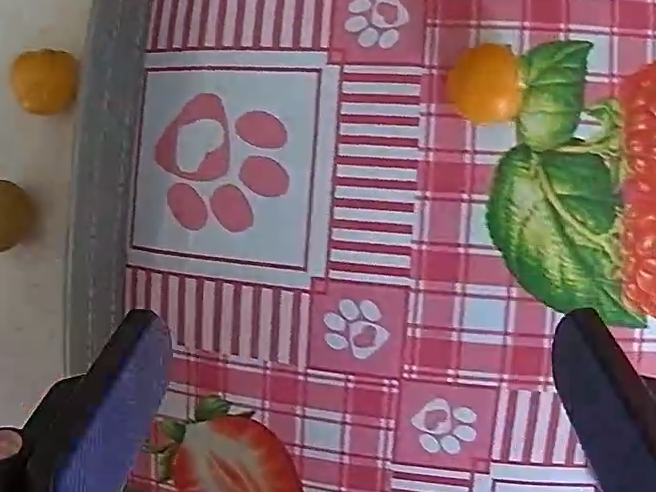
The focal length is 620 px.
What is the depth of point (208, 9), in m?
0.195
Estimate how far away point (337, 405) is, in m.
0.177
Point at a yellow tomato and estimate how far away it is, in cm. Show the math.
Pixel: (483, 84)
Edges: (479, 45), (487, 123)
Size in the image = √((487 - 479)² + (123 - 45)²) = 78 px
Physical size ≈ 2.1 cm
Depth = focal length × physical size / size in the image = 620 × 2.1 / 78 = 16.7 cm
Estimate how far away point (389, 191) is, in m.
0.179
